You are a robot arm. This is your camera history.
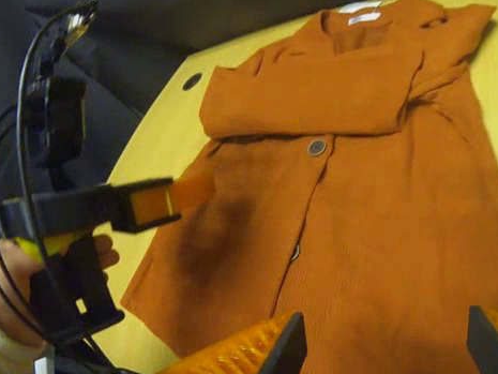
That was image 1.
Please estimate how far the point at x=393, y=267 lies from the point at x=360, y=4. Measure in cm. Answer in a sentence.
In the real scene, the point at x=393, y=267 and the point at x=360, y=4 are separated by 52.9 centimetres, point to point.

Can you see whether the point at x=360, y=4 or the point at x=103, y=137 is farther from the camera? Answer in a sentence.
Of the point at x=360, y=4 and the point at x=103, y=137, the one with the larger depth is the point at x=103, y=137.

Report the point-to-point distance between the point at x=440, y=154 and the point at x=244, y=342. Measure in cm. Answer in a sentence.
The direct distance between the point at x=440, y=154 and the point at x=244, y=342 works out to 25.4 centimetres.

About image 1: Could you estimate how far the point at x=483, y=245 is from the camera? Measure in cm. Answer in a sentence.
The estimated depth of the point at x=483, y=245 from the camera is 20.9 centimetres.

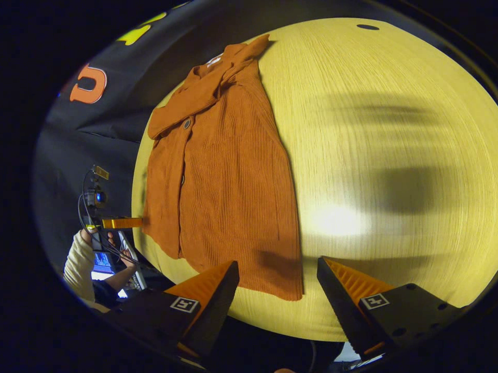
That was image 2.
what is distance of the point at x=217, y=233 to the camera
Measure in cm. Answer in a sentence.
In this image, the depth of the point at x=217, y=233 is roughly 21.3 centimetres.

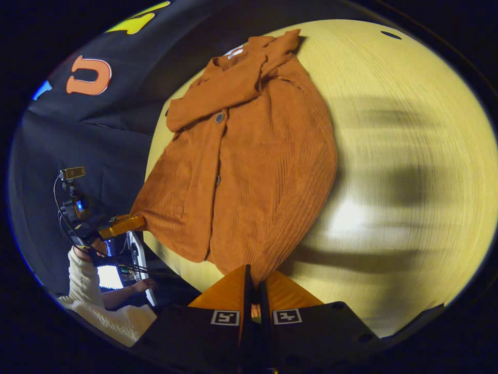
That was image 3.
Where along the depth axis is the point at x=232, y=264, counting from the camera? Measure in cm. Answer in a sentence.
In this image, the depth of the point at x=232, y=264 is roughly 22.0 centimetres.

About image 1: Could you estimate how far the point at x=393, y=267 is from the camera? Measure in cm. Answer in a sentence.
The depth at the point at x=393, y=267 is 25.0 centimetres.

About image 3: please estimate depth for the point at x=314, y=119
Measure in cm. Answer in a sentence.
Looking through the camera, the point at x=314, y=119 is about 17.1 centimetres away.

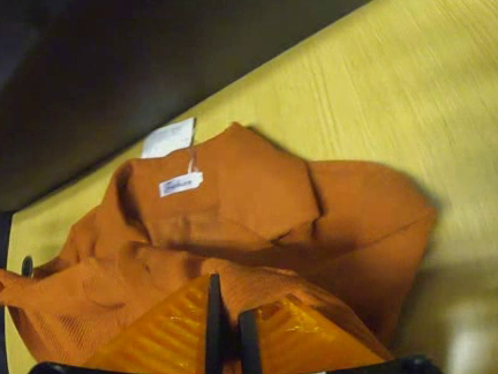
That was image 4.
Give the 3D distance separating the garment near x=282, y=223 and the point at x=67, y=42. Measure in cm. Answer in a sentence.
The Euclidean distance from the garment near x=282, y=223 to the point at x=67, y=42 measures 20.0 centimetres.

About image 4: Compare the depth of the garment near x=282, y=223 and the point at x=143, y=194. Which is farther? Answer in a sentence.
Of the garment near x=282, y=223 and the point at x=143, y=194, the one sitting further away is the point at x=143, y=194.

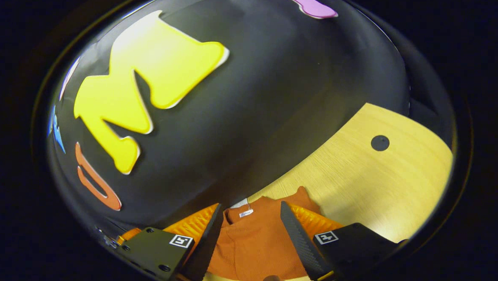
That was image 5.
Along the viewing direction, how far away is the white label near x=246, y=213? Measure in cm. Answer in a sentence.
The depth of the white label near x=246, y=213 is 39.0 centimetres.

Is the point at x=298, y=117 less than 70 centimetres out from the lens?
yes

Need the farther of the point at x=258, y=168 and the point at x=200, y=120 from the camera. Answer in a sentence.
Of the two, the point at x=258, y=168 and the point at x=200, y=120, the farther is the point at x=258, y=168.

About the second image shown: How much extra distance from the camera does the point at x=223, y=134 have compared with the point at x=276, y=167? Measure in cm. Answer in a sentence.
The depth of the point at x=223, y=134 exceeds that of the point at x=276, y=167 by 6.8 centimetres.

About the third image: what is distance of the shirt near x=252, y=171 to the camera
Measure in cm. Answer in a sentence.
The shirt near x=252, y=171 is at a depth of 22.3 centimetres.

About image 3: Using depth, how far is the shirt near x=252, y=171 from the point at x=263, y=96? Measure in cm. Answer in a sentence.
Between the shirt near x=252, y=171 and the point at x=263, y=96, the distance is 14.1 centimetres.

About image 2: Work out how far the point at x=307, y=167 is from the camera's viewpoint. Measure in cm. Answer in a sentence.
The camera sees the point at x=307, y=167 at a depth of 15.7 centimetres.

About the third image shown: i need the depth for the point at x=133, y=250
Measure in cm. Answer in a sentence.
Looking through the camera, the point at x=133, y=250 is about 75.1 centimetres away.

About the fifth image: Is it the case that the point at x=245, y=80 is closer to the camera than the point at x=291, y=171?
yes

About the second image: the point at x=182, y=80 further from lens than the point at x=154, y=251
yes

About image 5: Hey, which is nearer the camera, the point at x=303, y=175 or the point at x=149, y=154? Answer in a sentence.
Between the point at x=303, y=175 and the point at x=149, y=154, the one closer to the camera is the point at x=149, y=154.

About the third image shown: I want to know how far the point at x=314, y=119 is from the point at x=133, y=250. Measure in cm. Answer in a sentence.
The vector from the point at x=314, y=119 to the point at x=133, y=250 has a length of 109.3 centimetres.

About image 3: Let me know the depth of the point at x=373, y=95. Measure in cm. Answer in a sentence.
The point at x=373, y=95 lies at roughly 12.7 centimetres from the camera.

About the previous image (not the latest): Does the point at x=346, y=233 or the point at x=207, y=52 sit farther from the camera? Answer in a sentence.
Measured from the camera, the farther of the point at x=346, y=233 and the point at x=207, y=52 is the point at x=207, y=52.

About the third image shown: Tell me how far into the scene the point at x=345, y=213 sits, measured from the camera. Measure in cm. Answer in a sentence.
The depth of the point at x=345, y=213 is 14.5 centimetres.

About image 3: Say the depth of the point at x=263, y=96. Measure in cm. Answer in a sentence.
The point at x=263, y=96 sits 22.7 centimetres from the camera.

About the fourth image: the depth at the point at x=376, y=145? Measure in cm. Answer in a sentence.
From where the picture was taken, the point at x=376, y=145 is about 23.1 centimetres away.

